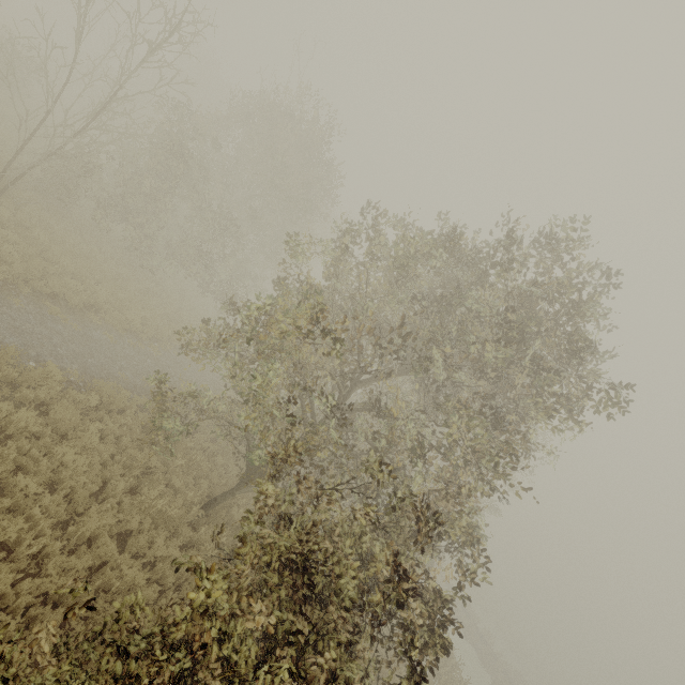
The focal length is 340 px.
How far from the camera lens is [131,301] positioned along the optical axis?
16047 millimetres

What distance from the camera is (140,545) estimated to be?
8.02 metres

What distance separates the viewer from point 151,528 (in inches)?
344

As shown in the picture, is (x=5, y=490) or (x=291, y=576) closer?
(x=291, y=576)

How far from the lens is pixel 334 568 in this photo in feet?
15.4

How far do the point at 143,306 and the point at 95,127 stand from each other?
299 inches

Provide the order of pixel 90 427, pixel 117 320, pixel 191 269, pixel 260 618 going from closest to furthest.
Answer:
pixel 260 618
pixel 90 427
pixel 117 320
pixel 191 269

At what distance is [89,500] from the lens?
7.92m

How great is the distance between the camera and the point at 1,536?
5789 millimetres

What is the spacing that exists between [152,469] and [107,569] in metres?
3.18

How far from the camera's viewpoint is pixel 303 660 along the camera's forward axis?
178 inches

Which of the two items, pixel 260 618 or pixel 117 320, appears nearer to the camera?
pixel 260 618

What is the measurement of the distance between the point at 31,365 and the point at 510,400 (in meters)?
11.8

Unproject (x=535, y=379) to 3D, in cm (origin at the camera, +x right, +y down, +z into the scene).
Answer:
(381, 73, 675)

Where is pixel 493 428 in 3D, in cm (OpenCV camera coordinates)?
(310, 176, 702)

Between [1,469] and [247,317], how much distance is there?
5350mm

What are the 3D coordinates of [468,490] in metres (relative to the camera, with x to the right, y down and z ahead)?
(2.40, 2.83, 6.53)

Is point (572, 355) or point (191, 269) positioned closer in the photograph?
point (572, 355)

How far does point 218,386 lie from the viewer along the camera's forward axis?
64.0ft

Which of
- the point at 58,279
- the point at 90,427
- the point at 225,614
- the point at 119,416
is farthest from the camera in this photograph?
the point at 58,279

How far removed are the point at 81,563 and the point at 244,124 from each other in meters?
22.4
